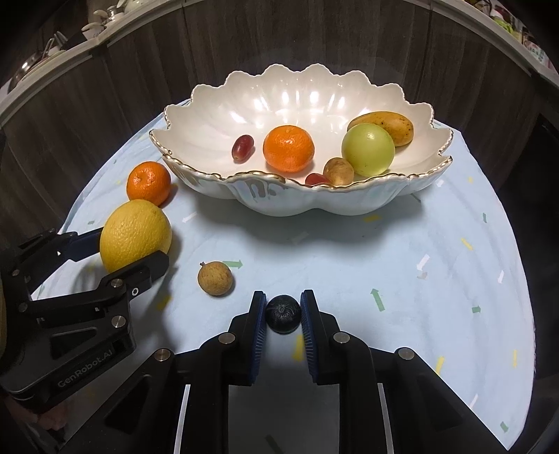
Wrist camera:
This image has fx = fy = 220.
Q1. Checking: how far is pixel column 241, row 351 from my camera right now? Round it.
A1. I'd say 7 cm.

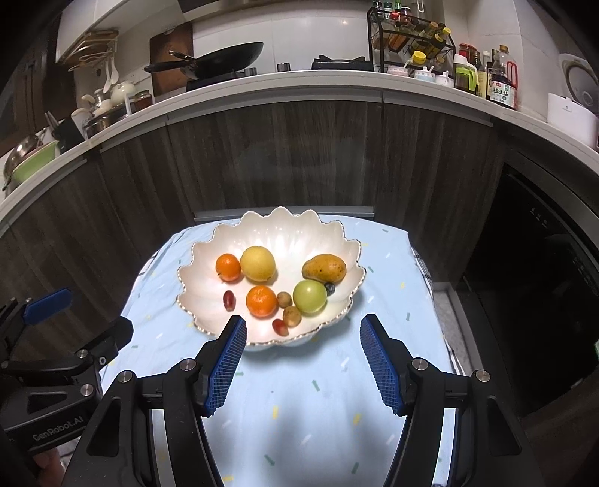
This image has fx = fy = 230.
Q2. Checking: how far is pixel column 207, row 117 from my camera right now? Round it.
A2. I'd say 49 cm.

